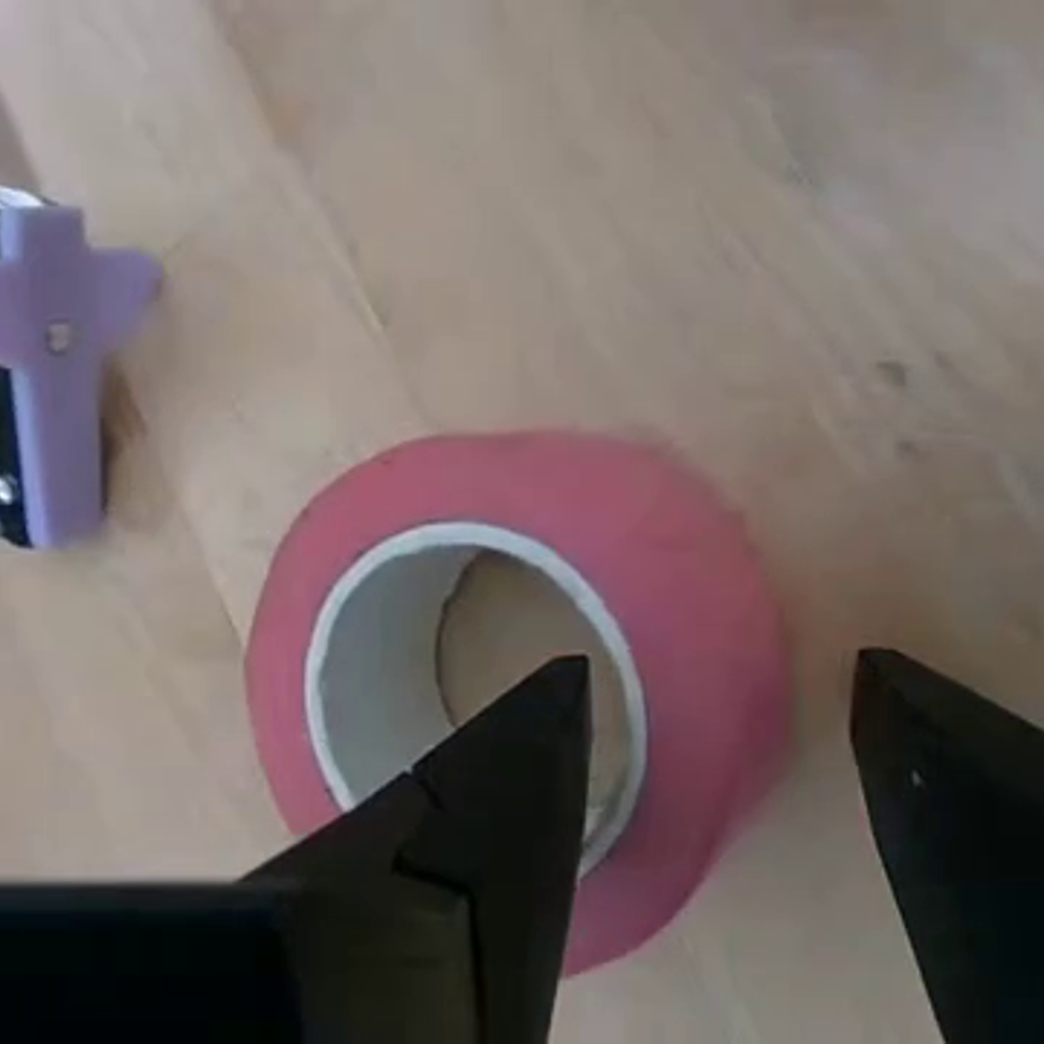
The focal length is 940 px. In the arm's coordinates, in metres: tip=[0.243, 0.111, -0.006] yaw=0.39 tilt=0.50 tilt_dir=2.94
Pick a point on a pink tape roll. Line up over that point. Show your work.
Pink tape roll: pixel (709, 653)
Spot straight below the gripper: (721, 689)
Gap right in the image ~ 0.002 m
Gap up in the image ~ 0.007 m
Image right, in the arm's axes = (cos(yaw), sin(yaw)) = (cos(0.39), sin(0.39)) = (0.925, 0.380)
Image up, in the arm's axes = (-sin(yaw), cos(yaw)) = (-0.380, 0.925)
Move = gap right * image right + gap up * image up = 0.002 * (0.925, 0.380) + 0.007 * (-0.380, 0.925) = (-0.001, 0.007) m
New position = tip + move = (0.243, 0.111) + (-0.001, 0.007) = (0.242, 0.118) m
Length of the move = sqrt((-0.001)**2 + 0.007**2) = 0.007 m
Lined up to begin with (within 0.02 m)? 0.007 < 0.02, so yes
